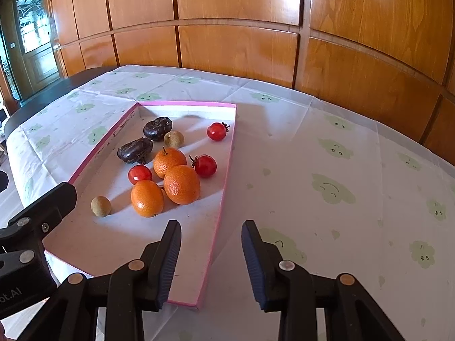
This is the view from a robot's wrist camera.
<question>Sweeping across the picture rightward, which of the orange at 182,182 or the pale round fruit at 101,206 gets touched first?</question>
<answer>the pale round fruit</answer>
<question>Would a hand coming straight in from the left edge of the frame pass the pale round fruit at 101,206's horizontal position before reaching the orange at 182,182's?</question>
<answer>yes</answer>
